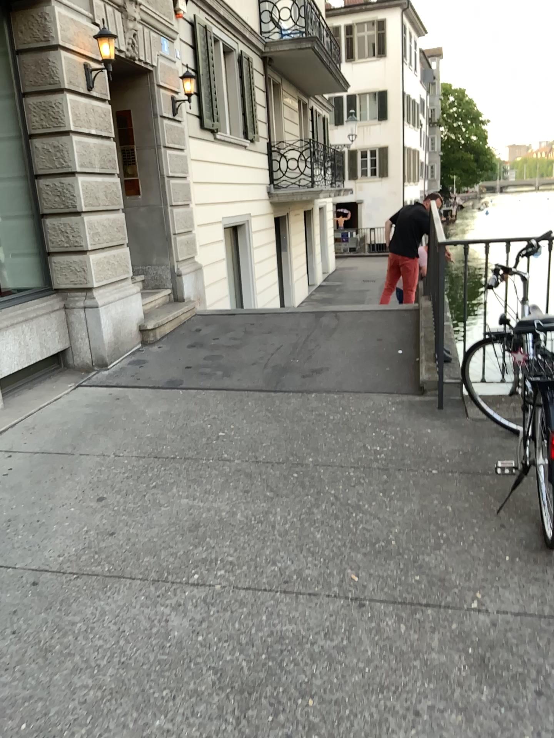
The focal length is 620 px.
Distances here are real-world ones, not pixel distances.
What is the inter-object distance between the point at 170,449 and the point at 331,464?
0.98 meters

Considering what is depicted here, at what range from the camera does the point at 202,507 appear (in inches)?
117

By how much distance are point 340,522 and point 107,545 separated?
1.04 m

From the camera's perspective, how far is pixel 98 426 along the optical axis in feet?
13.6

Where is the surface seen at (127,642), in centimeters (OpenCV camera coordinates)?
(-51, 94, 210)

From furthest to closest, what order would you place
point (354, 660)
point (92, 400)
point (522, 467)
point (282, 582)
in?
point (92, 400) > point (522, 467) > point (282, 582) > point (354, 660)

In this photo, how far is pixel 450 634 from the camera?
208cm

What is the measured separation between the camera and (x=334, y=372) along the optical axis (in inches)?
195

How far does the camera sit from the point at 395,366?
498cm

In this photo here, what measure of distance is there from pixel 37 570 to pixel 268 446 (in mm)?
1509

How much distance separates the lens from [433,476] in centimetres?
323

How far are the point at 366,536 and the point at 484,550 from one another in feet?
1.60

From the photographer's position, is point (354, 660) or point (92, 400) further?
point (92, 400)

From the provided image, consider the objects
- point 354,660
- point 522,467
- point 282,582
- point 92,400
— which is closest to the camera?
point 354,660

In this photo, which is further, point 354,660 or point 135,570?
point 135,570

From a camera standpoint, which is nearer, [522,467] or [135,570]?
[135,570]

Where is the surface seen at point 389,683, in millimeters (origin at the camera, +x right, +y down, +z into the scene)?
(341, 969, 1890)

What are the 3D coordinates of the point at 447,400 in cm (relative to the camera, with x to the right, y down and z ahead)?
(120, 24, 439)

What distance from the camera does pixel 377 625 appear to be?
213 cm

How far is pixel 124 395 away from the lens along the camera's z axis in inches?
187

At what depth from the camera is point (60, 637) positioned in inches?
84.6

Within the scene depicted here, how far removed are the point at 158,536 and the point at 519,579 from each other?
1.50 meters

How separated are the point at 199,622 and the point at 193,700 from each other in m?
0.35
